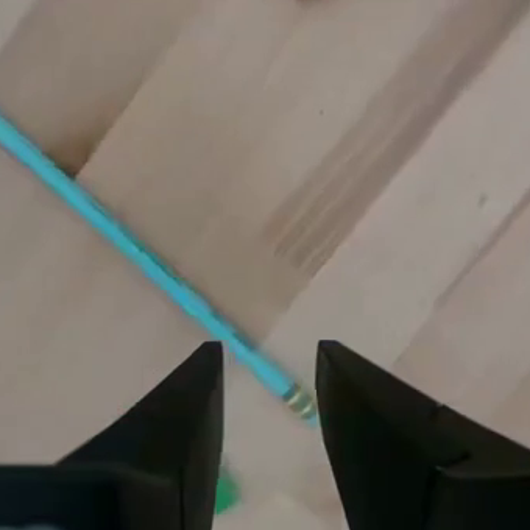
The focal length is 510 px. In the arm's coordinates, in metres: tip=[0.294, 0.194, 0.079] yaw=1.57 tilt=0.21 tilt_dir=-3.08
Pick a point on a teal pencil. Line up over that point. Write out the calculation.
Teal pencil: at (127, 242)
Going straight down, the gripper lands at: (248, 285)
Offset right in the picture ≈ -0.046 m
Offset up in the picture ≈ 0.017 m
Picture right, in the arm's axes = (cos(yaw), sin(yaw)) = (cos(1.57), sin(1.57)) = (0.001, 1.000)
Picture up, in the arm's axes = (-sin(yaw), cos(yaw)) = (-1.000, 0.001)
Move = offset right × picture right + offset up × picture up = -0.046 × (0.001, 1.000) + 0.017 × (-1.000, 0.001) = (-0.017, -0.046) m
Goal = tip + move = (0.294, 0.194) + (-0.017, -0.046) = (0.277, 0.148) m
Length of the move = √((-0.017)² + (-0.046)²) = 0.049 m
Lined up before the move (within 0.02 m)? 0.049 ≥ 0.02, so no
